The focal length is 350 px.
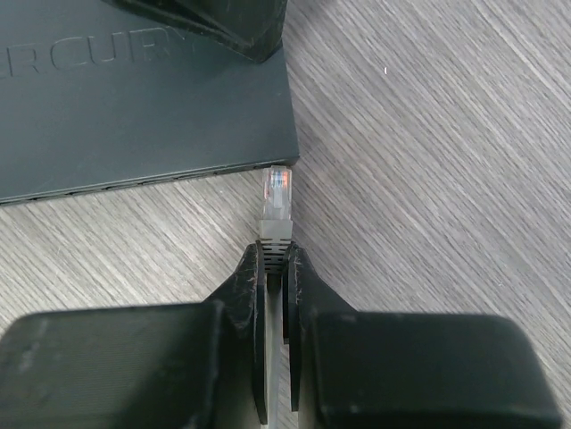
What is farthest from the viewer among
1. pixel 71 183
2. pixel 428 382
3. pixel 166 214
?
pixel 166 214

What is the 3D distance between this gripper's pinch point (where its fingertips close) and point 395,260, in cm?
5.3

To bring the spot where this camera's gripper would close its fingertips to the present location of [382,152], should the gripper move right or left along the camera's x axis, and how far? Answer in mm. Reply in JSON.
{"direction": "right", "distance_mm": 46}

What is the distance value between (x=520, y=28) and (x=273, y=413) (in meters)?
0.208

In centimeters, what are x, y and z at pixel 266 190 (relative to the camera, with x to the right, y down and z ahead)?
(-0.8, -0.9, 13.8)

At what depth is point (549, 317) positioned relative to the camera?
0.535 ft

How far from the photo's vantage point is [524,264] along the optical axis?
0.162m

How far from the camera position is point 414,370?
0.031m

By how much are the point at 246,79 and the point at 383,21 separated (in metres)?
0.075

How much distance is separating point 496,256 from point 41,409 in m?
0.178

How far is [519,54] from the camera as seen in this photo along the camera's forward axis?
0.162m

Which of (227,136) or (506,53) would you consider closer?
(227,136)

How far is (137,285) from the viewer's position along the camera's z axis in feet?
0.502

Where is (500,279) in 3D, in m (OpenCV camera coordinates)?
(0.100, 0.030, 0.162)

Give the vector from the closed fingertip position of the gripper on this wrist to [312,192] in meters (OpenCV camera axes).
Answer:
(0.014, -0.028, 0.008)

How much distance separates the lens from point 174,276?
0.154 metres

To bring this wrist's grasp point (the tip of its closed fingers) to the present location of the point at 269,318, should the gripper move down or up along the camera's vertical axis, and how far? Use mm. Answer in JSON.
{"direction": "down", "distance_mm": 22}

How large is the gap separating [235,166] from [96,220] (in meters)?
0.070

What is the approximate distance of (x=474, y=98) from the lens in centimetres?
16.1

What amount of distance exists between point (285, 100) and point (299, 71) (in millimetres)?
33

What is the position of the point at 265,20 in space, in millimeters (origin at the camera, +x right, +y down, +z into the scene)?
(-7, -62, 112)

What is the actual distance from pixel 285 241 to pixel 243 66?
2.73 inches

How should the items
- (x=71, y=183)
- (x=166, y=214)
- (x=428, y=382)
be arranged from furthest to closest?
(x=166, y=214) > (x=71, y=183) > (x=428, y=382)

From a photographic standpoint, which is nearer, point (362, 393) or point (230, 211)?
point (362, 393)

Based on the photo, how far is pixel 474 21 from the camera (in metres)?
0.160

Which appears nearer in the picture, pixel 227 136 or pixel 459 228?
pixel 227 136

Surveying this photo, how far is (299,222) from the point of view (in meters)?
0.157
